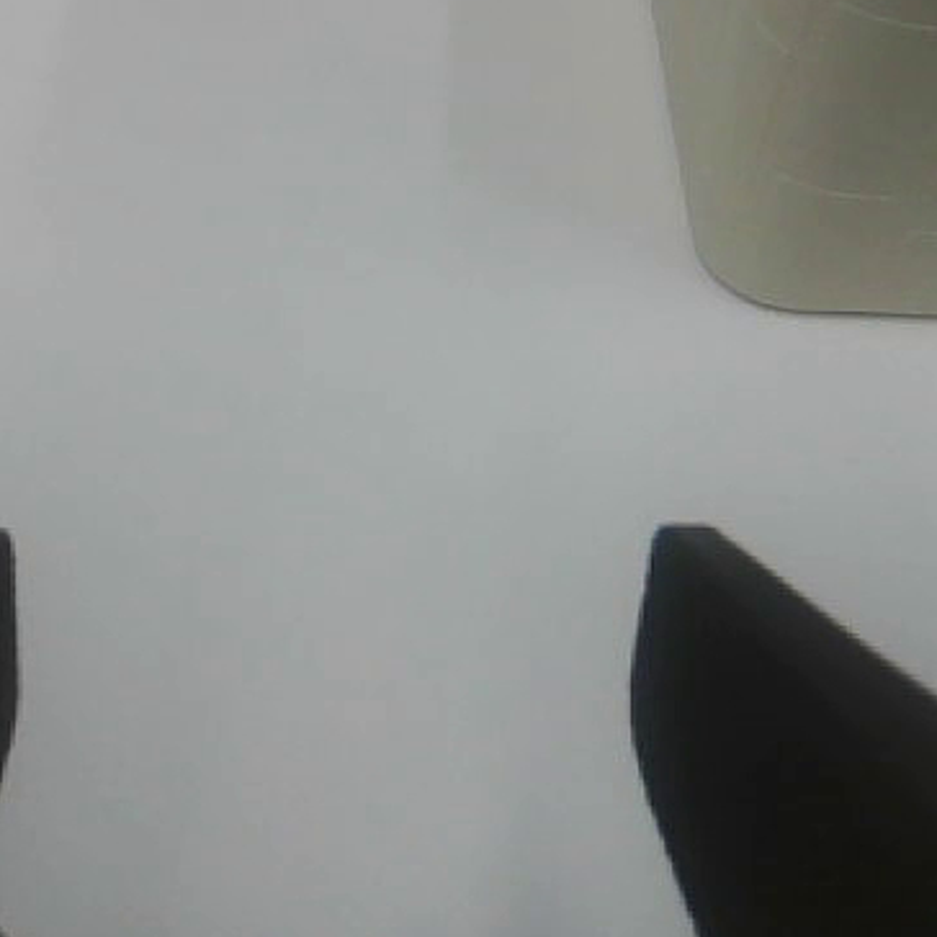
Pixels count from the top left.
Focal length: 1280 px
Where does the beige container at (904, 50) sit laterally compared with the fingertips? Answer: right: 15.7 centimeters
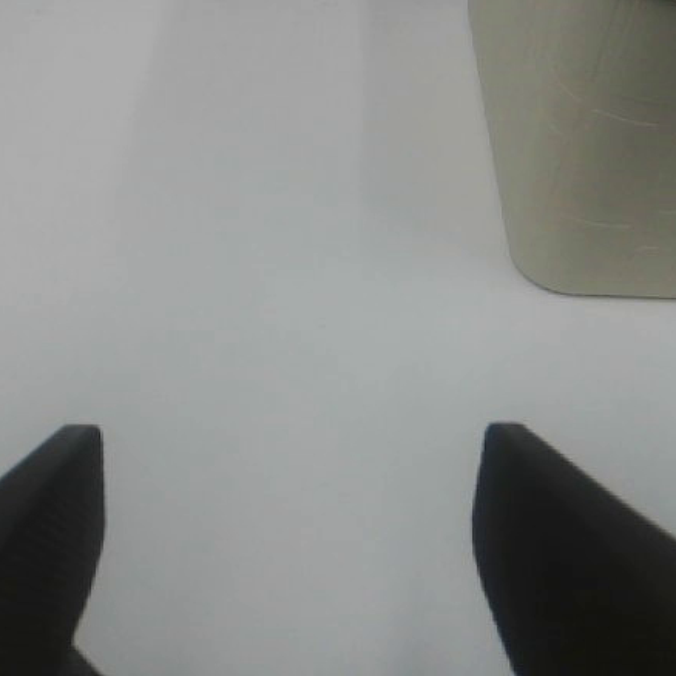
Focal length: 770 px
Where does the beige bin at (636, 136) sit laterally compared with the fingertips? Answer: right: 15.7 centimeters
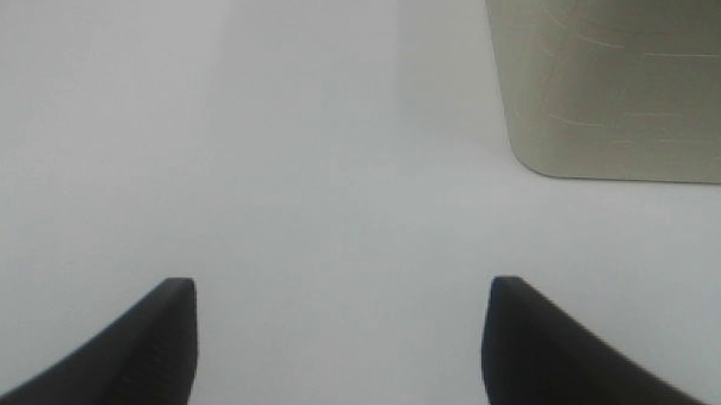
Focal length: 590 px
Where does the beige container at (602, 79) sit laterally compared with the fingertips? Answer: right: 16.0 centimeters
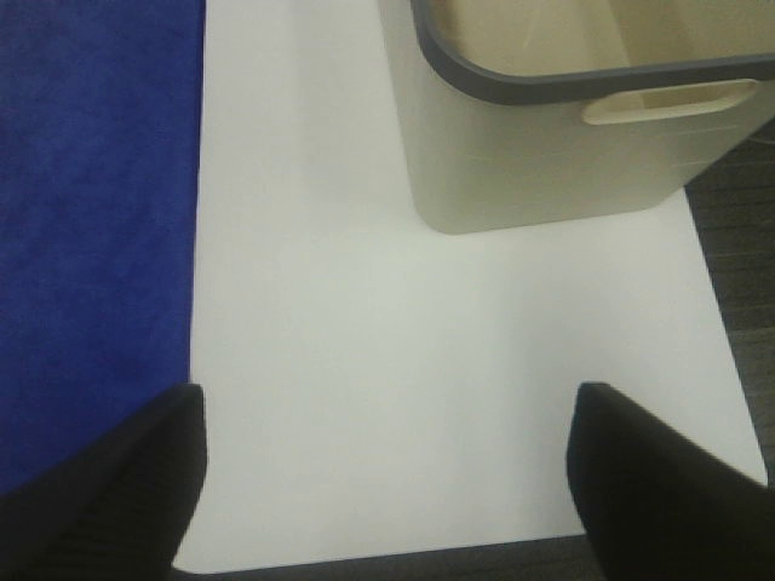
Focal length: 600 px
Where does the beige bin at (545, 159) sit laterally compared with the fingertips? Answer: right: 10.1 centimeters
